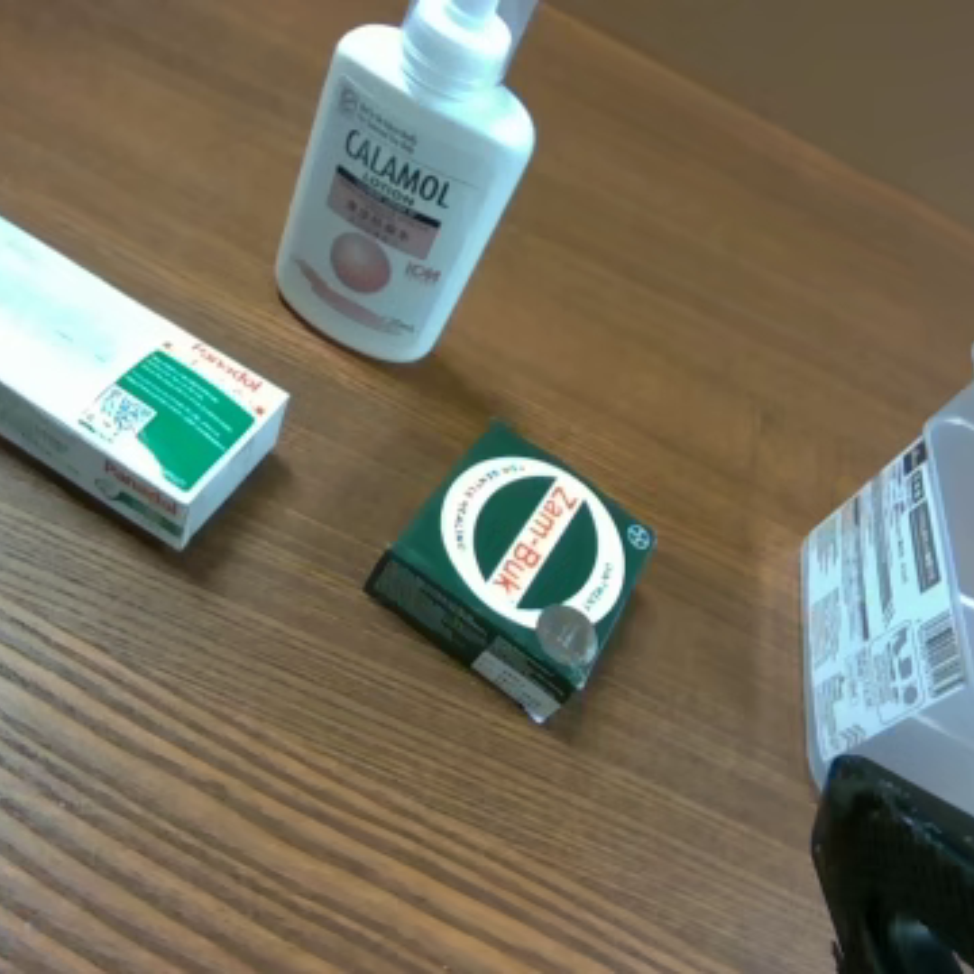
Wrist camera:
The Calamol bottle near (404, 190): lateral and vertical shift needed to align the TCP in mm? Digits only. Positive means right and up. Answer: (1, 38)
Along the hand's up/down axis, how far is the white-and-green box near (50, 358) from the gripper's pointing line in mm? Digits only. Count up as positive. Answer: 2
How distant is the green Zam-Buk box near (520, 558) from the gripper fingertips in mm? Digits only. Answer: 152
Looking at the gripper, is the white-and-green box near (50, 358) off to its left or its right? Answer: left
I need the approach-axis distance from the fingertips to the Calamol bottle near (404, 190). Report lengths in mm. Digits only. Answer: 195
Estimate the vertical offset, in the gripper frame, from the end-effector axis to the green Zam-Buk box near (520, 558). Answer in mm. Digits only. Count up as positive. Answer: -52
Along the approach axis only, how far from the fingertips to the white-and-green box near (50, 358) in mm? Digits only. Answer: 149
